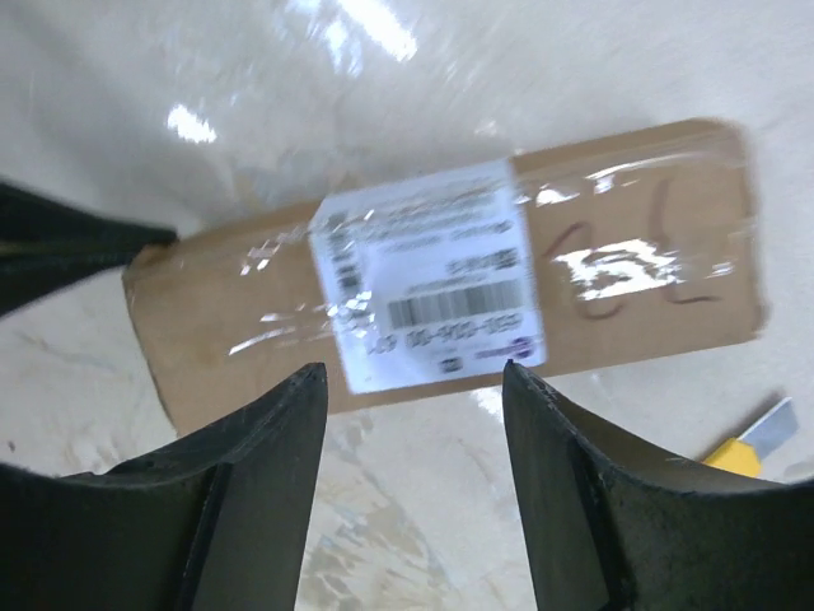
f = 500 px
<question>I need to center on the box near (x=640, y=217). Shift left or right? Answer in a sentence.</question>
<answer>The answer is right.</answer>
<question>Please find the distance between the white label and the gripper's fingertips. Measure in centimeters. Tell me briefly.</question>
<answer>4.7 cm from the fingertips.</answer>
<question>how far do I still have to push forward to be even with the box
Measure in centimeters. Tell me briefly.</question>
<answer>5.0 cm forward.</answer>
